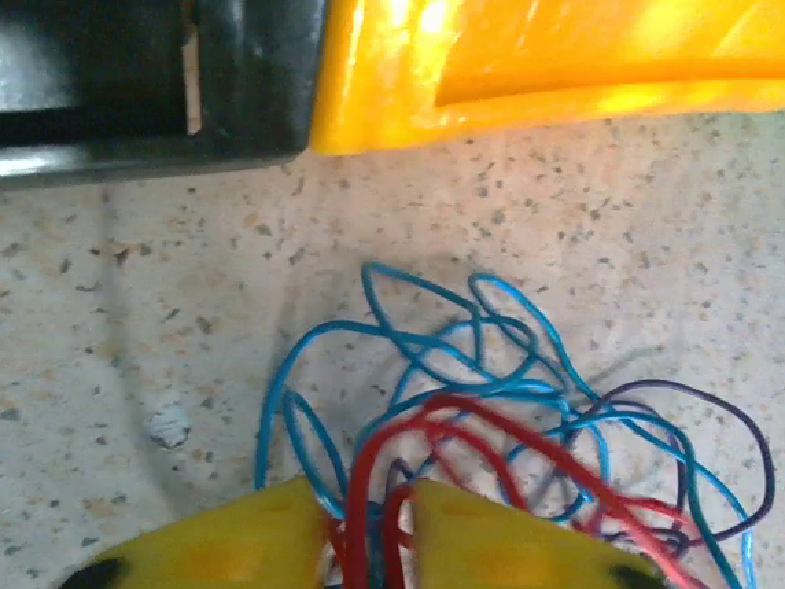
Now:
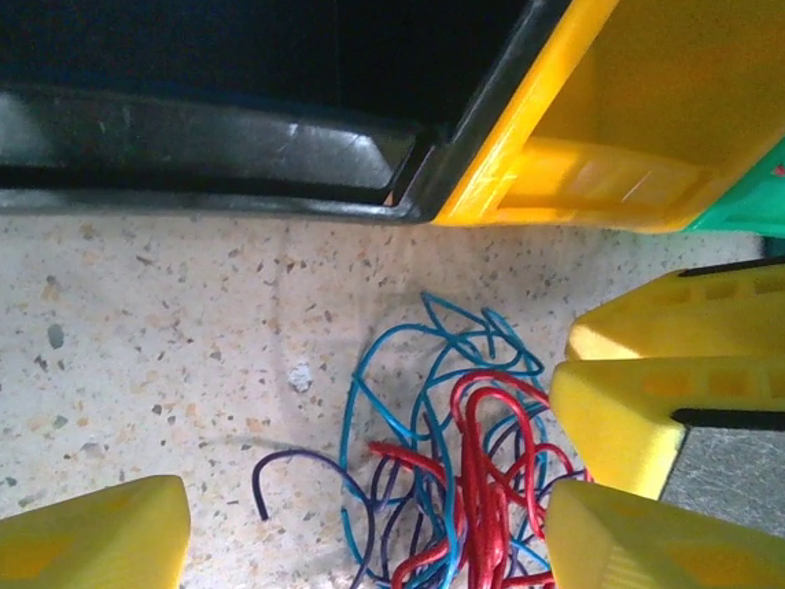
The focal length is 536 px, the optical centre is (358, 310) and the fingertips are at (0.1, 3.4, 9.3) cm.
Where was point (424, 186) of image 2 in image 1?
[226, 83]
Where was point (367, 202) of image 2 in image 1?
[157, 133]
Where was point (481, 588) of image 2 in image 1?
out of view
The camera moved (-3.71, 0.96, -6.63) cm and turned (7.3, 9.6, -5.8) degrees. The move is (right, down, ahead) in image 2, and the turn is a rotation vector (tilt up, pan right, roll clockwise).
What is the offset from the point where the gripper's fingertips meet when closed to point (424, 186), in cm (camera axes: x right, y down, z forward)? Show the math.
In image 1: (226, 83)
Lens distortion: small
Corrected for the turn = (226, 83) rotated by (-7.3, -9.6, 5.8) degrees = (156, 134)
Disparity in x = 156 - 424 = -268 px
Pixels from centre = 156 - 358 = -202 px
Depth = (focal length · move right - pixels from centre · move ahead) / disparity = (536 · (-3.71) - (-202) · (-6.63)) / (-268) = (-1988.56 - 1339.26) / (-268) = -3327.82 / (-268) = 12.4 cm
Right of the camera = (x - centre x) · depth / focal length = (424 - 358) · 12.4 / 536 = 1.5 cm
Down from the camera = (y - centre y) · depth / focal length = (186 - 310) · 12.4 / 536 = -2.9 cm
Offset = (right, down, depth) - fingertips = (1.5, -2.9, 12.4) - (0.1, 3.4, 9.3) = (1.4, -6.3, 3.1) cm
If I closed now, would that point be between the fingertips? no
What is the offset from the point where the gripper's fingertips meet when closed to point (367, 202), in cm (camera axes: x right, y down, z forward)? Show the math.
In image 1: (157, 133)
Lens distortion: small
Corrected for the turn = (157, 133) rotated by (-7.3, -9.6, 5.8) degrees = (74, 171)
Disparity in x = 74 - 367 = -293 px
Pixels from centre = 74 - 358 = -284 px
Depth = (focal length · move right - pixels from centre · move ahead) / disparity = (536 · (-3.71) - (-284) · (-6.63)) / (-293) = (-1988.56 - 1882.92) / (-293) = -3871.48 / (-293) = 13.2 cm
Right of the camera = (x - centre x) · depth / focal length = (367 - 358) · 13.2 / 536 = 0.2 cm
Down from the camera = (y - centre y) · depth / focal length = (202 - 310) · 13.2 / 536 = -2.7 cm
Offset = (right, down, depth) - fingertips = (0.2, -2.7, 13.2) - (0.1, 3.4, 9.3) = (0.1, -6.1, 3.9) cm
If I closed now, would that point be between the fingertips? no
